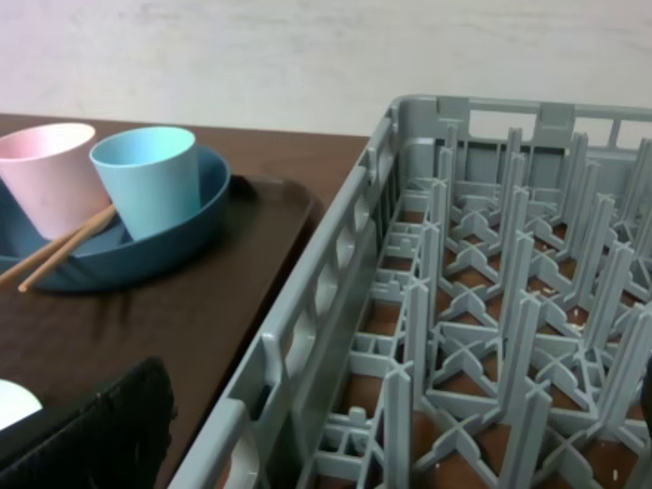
Q1. Is the right half of the image free of the pinkish-white cup?
A1. yes

Q2. The pinkish-white cup lands on which side, left or right, if the image is flipped top-to-bottom?
A2. left

Q3. If this photo were flipped vertically, which side would the blue plate at (114, 260) be on, right or left?
A3. left

